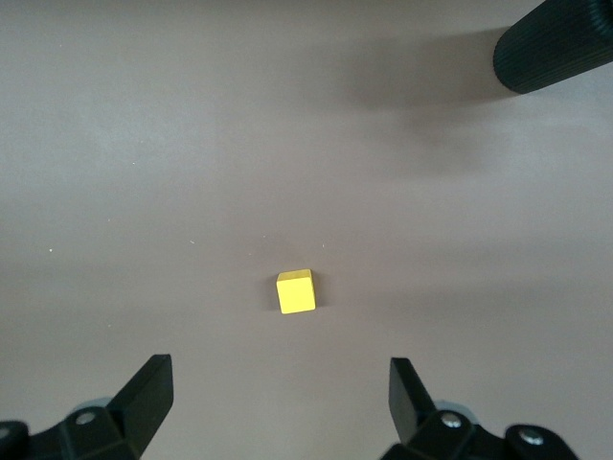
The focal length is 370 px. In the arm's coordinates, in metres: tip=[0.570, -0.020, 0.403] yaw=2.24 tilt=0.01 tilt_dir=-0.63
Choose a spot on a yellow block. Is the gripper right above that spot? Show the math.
Yellow block: pixel (294, 285)
Spot straight below the gripper: (303, 239)
Offset right in the image ≈ -0.012 m
Offset up in the image ≈ -0.059 m
Image right, in the arm's axes = (cos(yaw), sin(yaw)) = (cos(2.24), sin(2.24)) = (-0.620, 0.784)
Image up, in the arm's axes = (-sin(yaw), cos(yaw)) = (-0.784, -0.620)
Move = offset right × image right + offset up × image up = -0.012 × (-0.620, 0.784) + (-0.059) × (-0.784, -0.620) = (0.054, 0.027) m
Target = tip + move = (0.570, -0.020) + (0.054, 0.027) = (0.624, 0.007) m
Length of the move = √(0.054² + 0.027²) = 0.060 m
Lined up (within 0.02 m)? 0.060 ≥ 0.02, so no
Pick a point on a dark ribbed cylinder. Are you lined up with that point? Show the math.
Dark ribbed cylinder: pixel (562, 40)
Spot straight below the gripper: (303, 239)
Offset right in the image ≈ 0.277 m
Offset up in the image ≈ 0.229 m
Image right, in the arm's axes = (cos(yaw), sin(yaw)) = (cos(2.24), sin(2.24)) = (-0.620, 0.784)
Image up, in the arm's axes = (-sin(yaw), cos(yaw)) = (-0.784, -0.620)
Move = offset right × image right + offset up × image up = 0.277 × (-0.620, 0.784) + 0.229 × (-0.784, -0.620) = (-0.351, 0.075) m
Target = tip + move = (0.570, -0.020) + (-0.351, 0.075) = (0.219, 0.055) m
Length of the move = √((-0.351)² + 0.075²) = 0.359 m
Lined up (within 0.02 m)? 0.359 ≥ 0.02, so no
